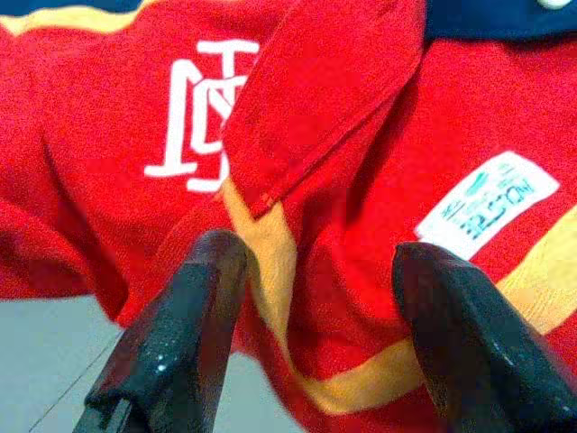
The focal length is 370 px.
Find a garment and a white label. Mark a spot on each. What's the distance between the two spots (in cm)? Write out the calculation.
Garment: pixel (357, 124), depth ≈ 10.8 cm
White label: pixel (509, 182), depth ≈ 11.4 cm
Difference across the image ≈ 5.1 cm
Depth difference = 11.4 − 10.8 = 0.6 cm
Distance = √(difference across the image² + depth difference²) = √(5.1² + 0.6²) = 5.1 cm
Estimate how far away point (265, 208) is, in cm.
10.8
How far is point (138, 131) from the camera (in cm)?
14.8
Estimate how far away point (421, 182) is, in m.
0.124
